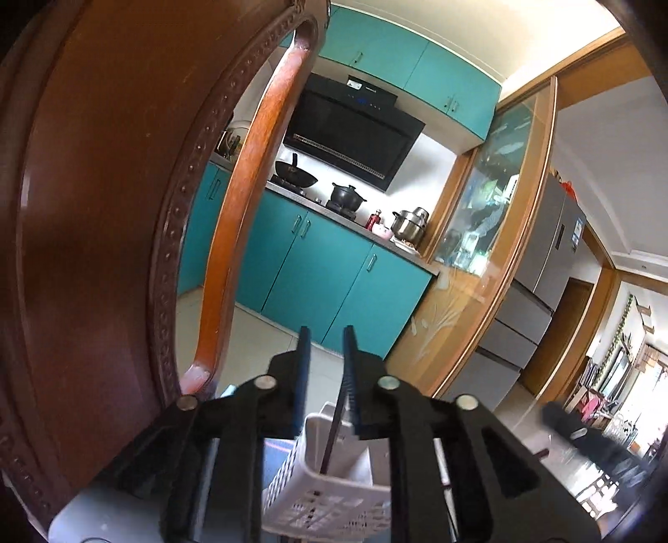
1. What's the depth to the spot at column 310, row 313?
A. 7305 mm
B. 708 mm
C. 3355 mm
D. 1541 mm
D
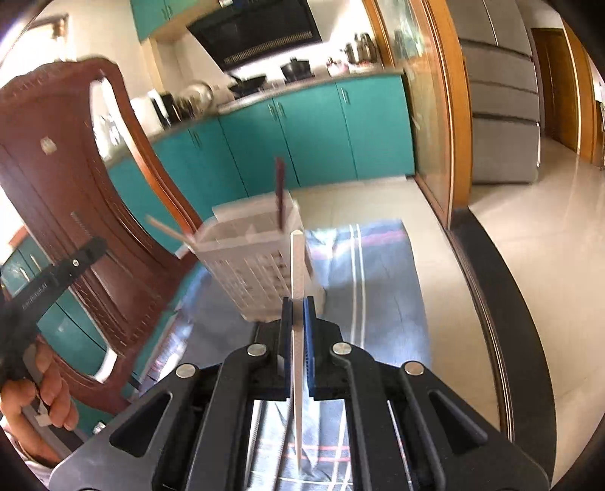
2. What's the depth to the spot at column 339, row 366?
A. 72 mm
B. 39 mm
A
